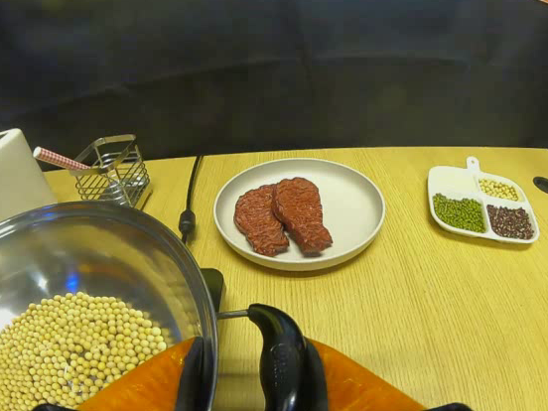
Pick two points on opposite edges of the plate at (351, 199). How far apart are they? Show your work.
Actual size: about 20.3 cm
Edges: (214, 214), (384, 214)
Size in the image = 384 - 214 = 170 px
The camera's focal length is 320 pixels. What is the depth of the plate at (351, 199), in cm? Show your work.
Distance from the camera = focal length * actual size / size in the image = 320 * 20.3 / 170 = 38.2 cm
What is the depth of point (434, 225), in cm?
35.3
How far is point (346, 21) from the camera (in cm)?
40.7
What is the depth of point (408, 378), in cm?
20.6
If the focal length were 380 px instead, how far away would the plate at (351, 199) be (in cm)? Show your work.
Distance from the camera = focal length * actual size / size in the image = 380 * 20.3 / 170 = 45.4 cm
